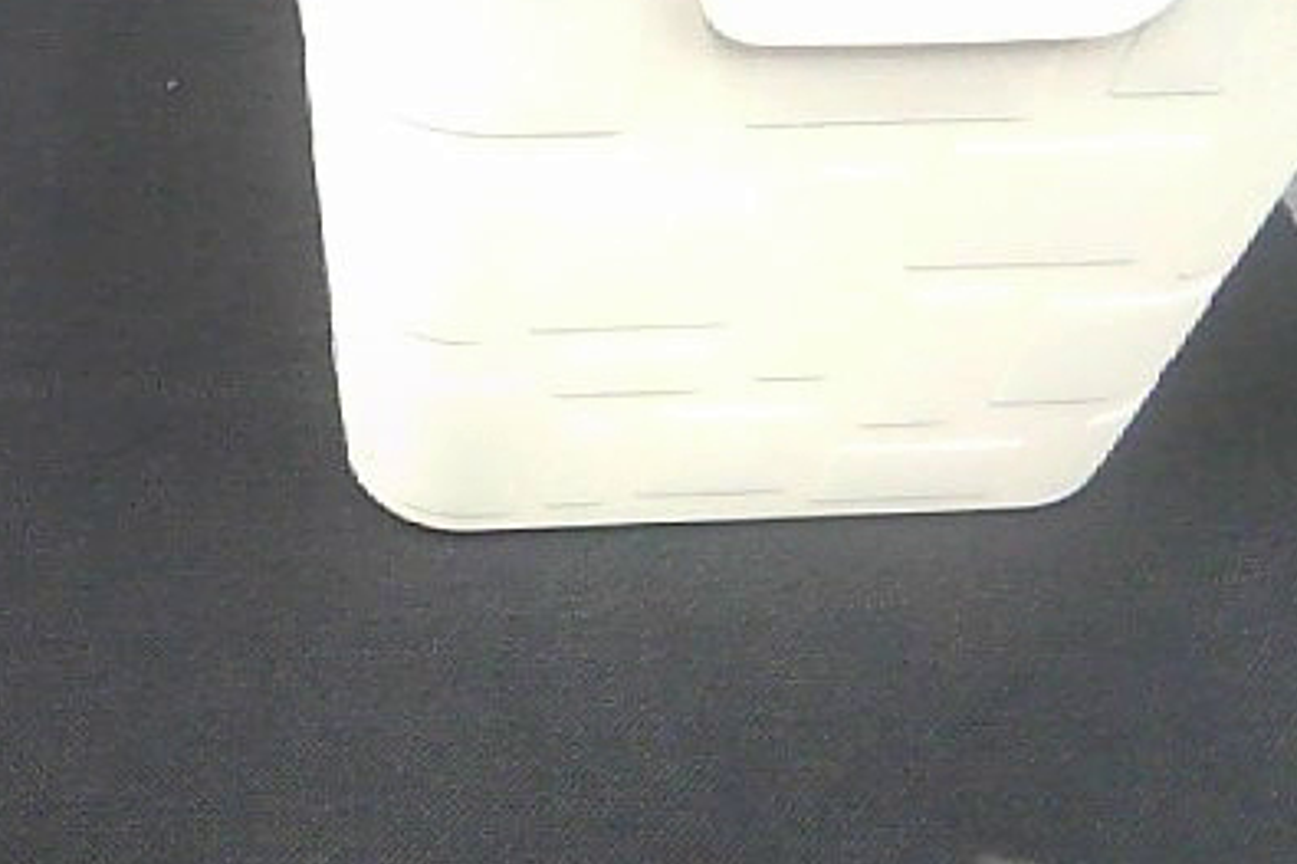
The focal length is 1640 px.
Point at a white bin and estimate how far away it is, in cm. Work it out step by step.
Position in the image: (825, 182)
Edge pixels: (316, 175), (1292, 175)
Span in the image = 1292 − 316 = 976 px
Actual span ≈ 20.2 cm
Depth = focal length × actual span ÷ span in the image = 1640 × 20.2 ÷ 976 = 33.9 cm
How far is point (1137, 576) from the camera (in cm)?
43.2
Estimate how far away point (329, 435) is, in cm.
45.5
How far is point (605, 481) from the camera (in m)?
0.416
